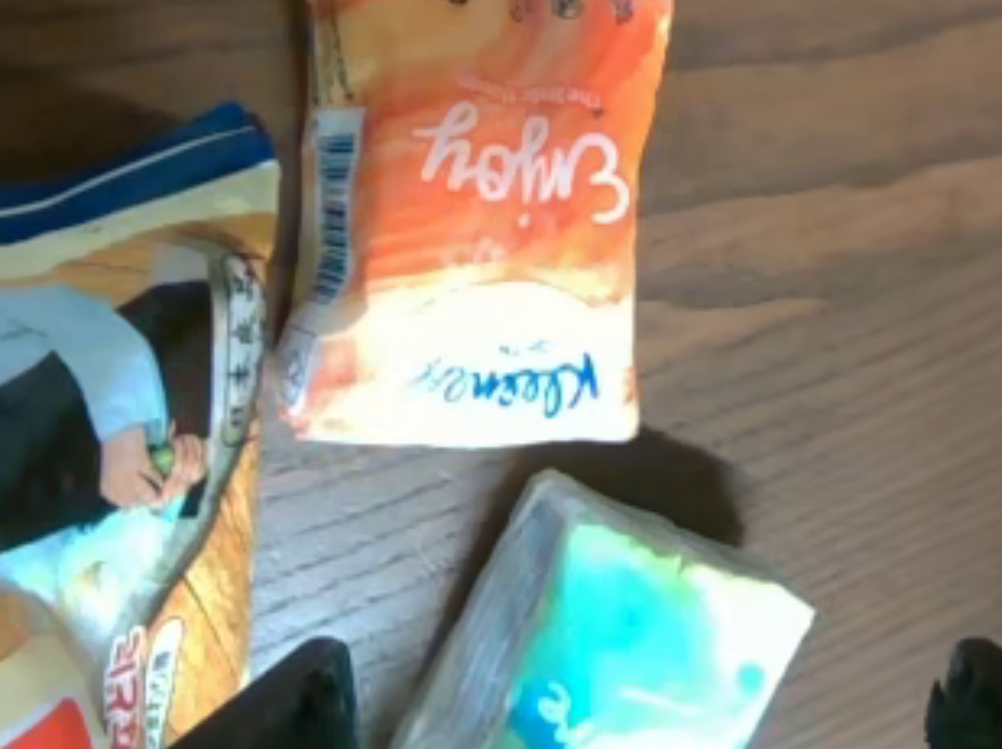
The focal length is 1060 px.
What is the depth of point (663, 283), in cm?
19.2
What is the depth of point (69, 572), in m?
0.112
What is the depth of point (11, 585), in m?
0.105
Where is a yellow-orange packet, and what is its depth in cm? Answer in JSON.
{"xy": [488, 47], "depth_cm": 14.2}
